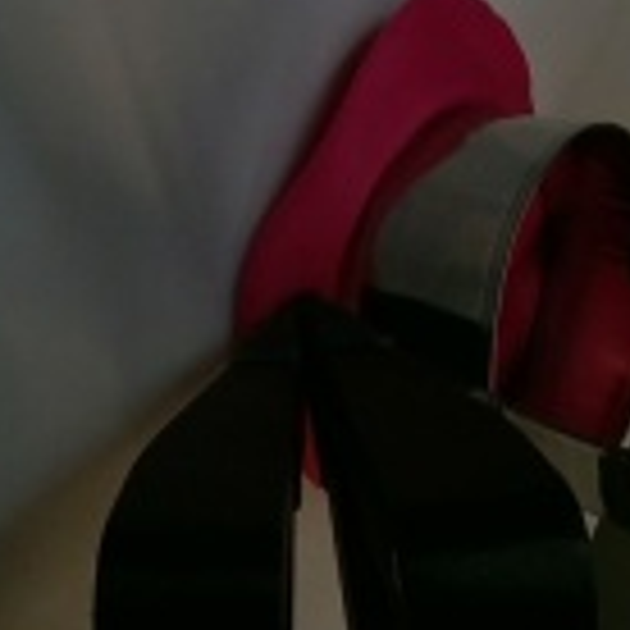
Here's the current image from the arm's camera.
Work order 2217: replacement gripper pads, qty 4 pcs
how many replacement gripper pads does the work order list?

The work order lists 4 pcs.

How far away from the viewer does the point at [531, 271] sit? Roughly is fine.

About 15 cm.

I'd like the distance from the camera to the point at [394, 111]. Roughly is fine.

About 15 cm.

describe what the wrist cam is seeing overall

It's a dim close-up with two black gripper fingers coming up from the bottom. In front of them is a smooth pinkish-red item, with a grey curved band to its right that's red on the inside. The background is a plain pale grey surface above a tan one.

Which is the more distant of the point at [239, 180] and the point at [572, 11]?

The point at [572, 11].

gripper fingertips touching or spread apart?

Touching at the tips

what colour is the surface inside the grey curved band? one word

Red

